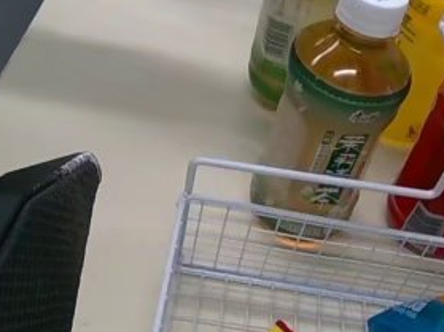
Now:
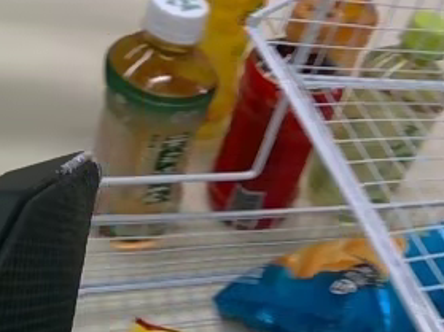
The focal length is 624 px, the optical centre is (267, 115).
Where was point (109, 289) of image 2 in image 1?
[257, 283]
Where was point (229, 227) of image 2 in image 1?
[401, 248]
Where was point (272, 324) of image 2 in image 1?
out of view
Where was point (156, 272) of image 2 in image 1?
[314, 277]
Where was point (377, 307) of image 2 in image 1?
out of view
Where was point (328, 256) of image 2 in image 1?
out of view
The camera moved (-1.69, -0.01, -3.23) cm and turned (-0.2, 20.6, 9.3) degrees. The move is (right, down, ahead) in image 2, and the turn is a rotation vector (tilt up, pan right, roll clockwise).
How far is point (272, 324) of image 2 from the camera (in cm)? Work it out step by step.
In image 1: out of view, so can't triangulate
Estimated depth ≈ 29.6 cm
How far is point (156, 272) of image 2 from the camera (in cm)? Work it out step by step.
In image 1: (314, 277)
Lens distortion: small
With the camera's turn undone = (314, 277) rotated by (0.2, -20.6, -9.3) degrees = (113, 288)
Shift in x = 113 − 156 = -43 px
Pixels from centre = 113 − 267 = -154 px
Depth = (focal length × move right − pixels from centre × move ahead) ÷ shift = (624 × (-1.69) − (-154) × (-3.23)) ÷ (-43) = (-1054.56 − 497.42) ÷ (-43) = -1551.98 ÷ (-43) = 36.1 cm
